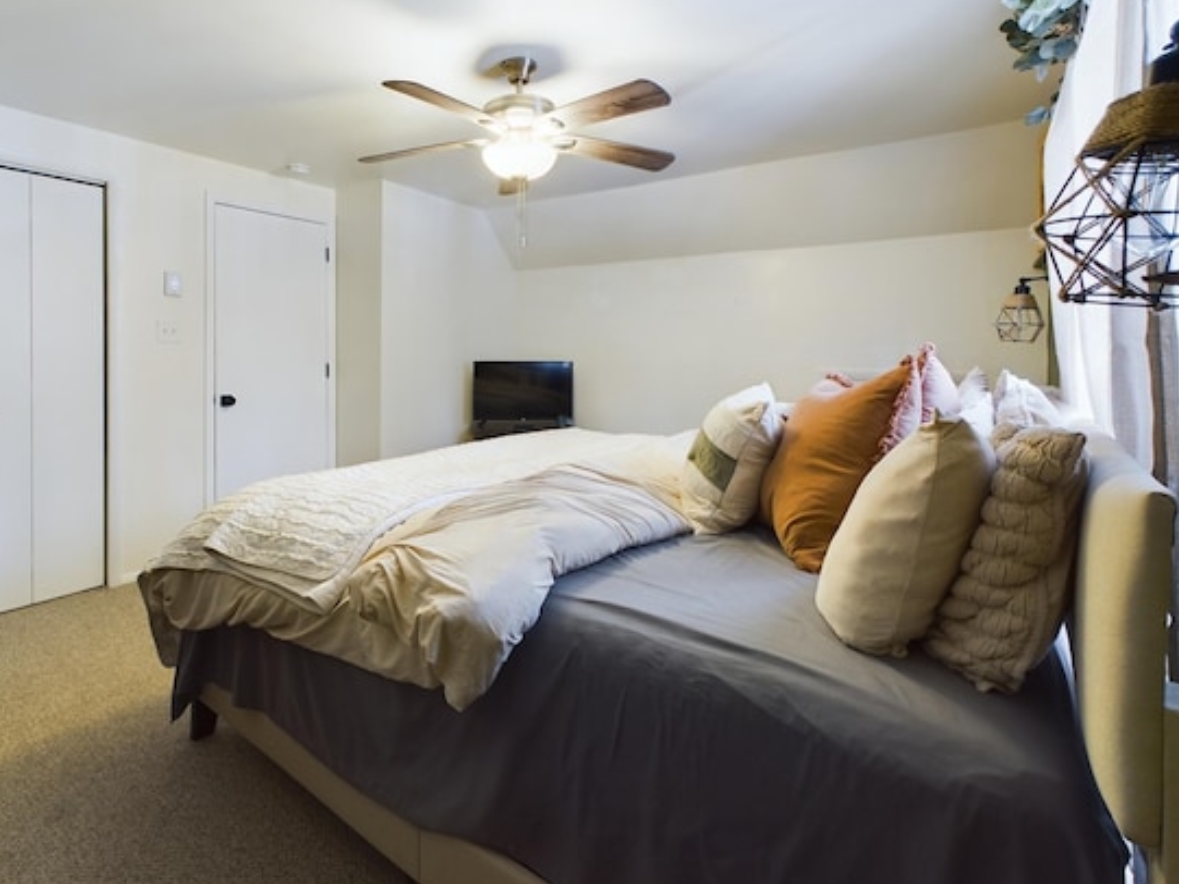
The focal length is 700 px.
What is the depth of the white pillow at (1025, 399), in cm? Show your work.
Endpoints: (994, 420), (1065, 420)
Real size ≈ 17.2 cm
Size in pixels = 1065 − 994 = 71 px
Depth = focal length × real size / size in pixels = 700 × 17.2 / 71 = 169.6 cm
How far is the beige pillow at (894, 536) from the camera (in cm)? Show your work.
Endpoints: (964, 420), (848, 646)
Real size ≈ 38.7 cm
Size in pixels = √((964 − 848)² + (646 − 420)²) = 254 px
Depth = focal length × real size / size in pixels = 700 × 38.7 / 254 = 106.7 cm
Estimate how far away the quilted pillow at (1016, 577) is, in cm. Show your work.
Endpoints: (1076, 430), (977, 688)
Real size ≈ 39.0 cm
Size in pixels = √((1076 − 977)² + (688 − 430)²) = 276 px
Depth = focal length × real size / size in pixels = 700 × 39.0 / 276 = 98.9 cm
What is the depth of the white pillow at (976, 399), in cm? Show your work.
Endpoints: (976, 367), (981, 438)
Real size ≈ 18.9 cm
Size in pixels = √((981 − 976)² + (438 − 367)²) = 71 px
Depth = focal length × real size / size in pixels = 700 × 18.9 / 71 = 186.3 cm
